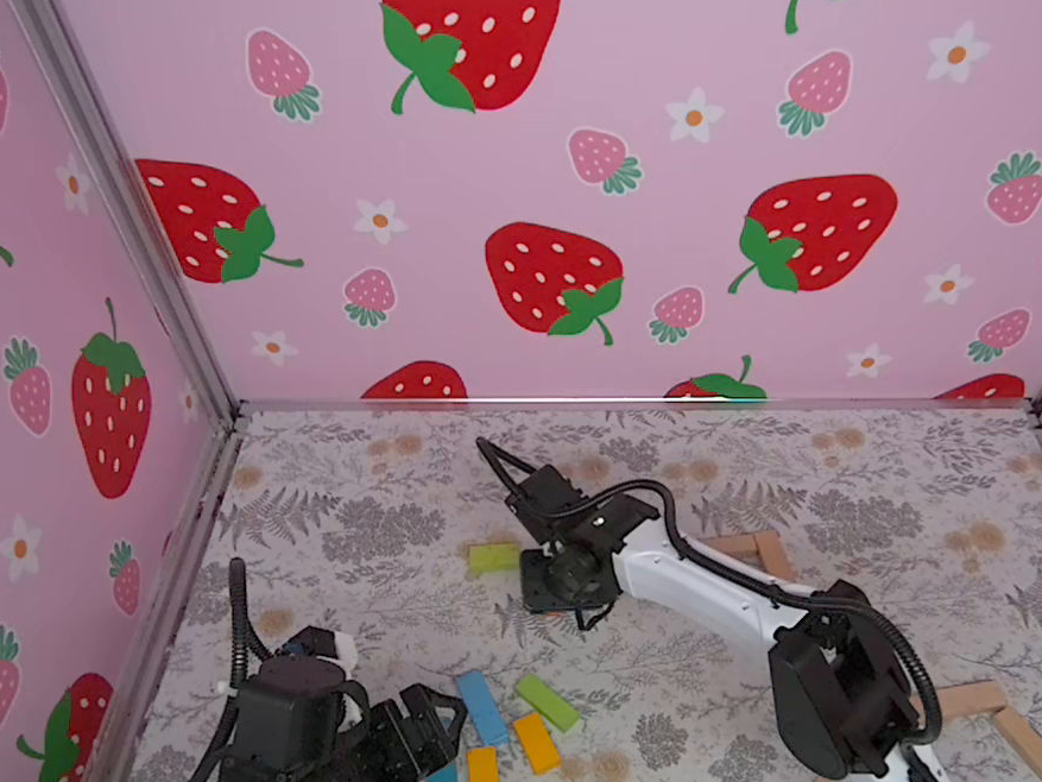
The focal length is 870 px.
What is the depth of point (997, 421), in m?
1.217
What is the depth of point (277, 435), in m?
1.205
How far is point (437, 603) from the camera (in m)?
1.031
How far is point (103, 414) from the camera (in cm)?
97.8
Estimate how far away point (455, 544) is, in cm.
108.4
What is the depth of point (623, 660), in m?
0.983
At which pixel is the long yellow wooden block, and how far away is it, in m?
(484, 765), 0.898 m
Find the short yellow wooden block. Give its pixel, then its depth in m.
(544, 756), 0.904 m
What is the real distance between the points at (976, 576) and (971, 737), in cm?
21.2
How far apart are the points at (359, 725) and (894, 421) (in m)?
0.861
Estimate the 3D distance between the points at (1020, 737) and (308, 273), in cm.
99.0
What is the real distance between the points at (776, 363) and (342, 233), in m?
0.599
